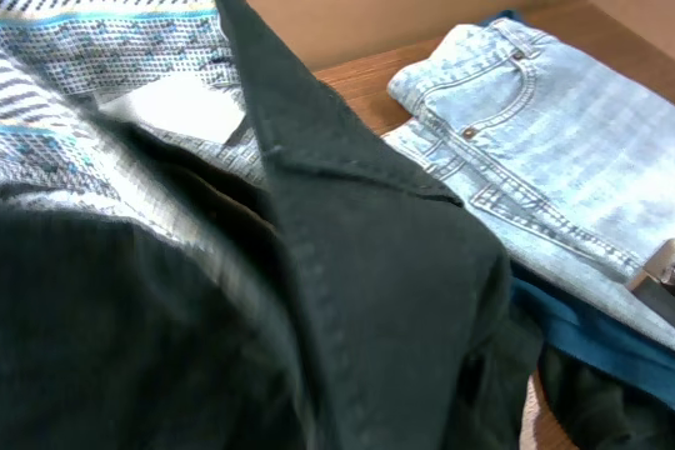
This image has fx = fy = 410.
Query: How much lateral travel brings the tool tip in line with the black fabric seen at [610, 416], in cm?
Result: 13.0 to the right
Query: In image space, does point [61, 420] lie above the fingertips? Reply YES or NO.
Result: NO
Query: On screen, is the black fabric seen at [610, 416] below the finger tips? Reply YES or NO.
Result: YES
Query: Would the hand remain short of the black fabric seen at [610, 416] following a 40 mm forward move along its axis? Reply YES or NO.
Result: YES
